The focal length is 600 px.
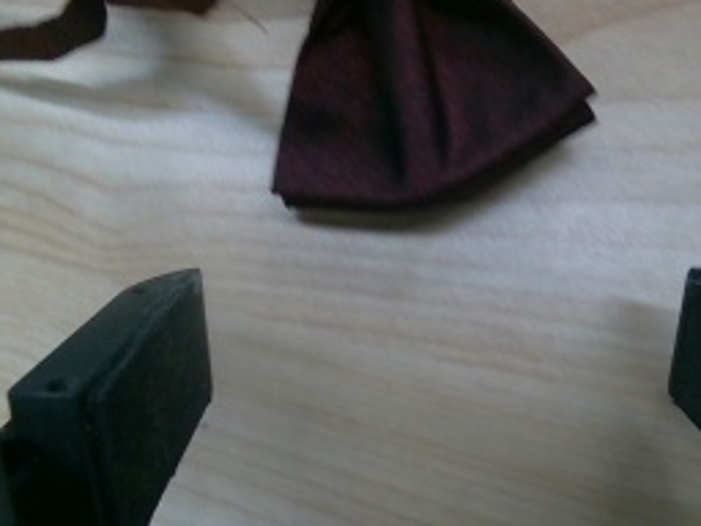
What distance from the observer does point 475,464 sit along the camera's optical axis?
108 mm

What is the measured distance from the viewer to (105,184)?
0.13 metres

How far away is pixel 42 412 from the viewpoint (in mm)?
64

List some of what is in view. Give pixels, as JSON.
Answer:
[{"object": "bow tie", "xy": [417, 78]}]

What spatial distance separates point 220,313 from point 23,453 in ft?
0.18

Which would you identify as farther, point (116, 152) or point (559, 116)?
point (116, 152)

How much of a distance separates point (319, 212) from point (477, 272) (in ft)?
0.11

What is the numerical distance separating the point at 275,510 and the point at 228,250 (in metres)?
0.05

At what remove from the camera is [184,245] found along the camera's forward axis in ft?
0.41

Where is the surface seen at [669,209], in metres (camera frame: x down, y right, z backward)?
(-0.010, 0.060, -0.108)

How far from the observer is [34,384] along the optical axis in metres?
0.07

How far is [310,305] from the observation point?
118mm

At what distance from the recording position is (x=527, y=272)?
0.365 ft

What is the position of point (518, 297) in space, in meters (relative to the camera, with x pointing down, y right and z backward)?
(0.007, 0.032, -0.111)

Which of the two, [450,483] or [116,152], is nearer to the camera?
[450,483]

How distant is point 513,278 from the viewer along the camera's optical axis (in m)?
0.11

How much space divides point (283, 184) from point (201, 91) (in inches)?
1.28

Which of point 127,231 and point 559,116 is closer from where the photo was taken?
point 559,116
